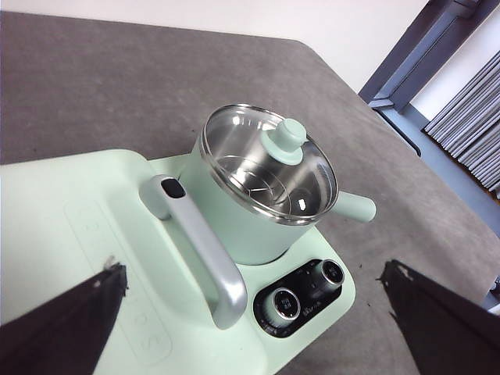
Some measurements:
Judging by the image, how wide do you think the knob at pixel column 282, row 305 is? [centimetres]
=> approximately 3.6 cm
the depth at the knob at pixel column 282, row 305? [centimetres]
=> approximately 34.0 cm
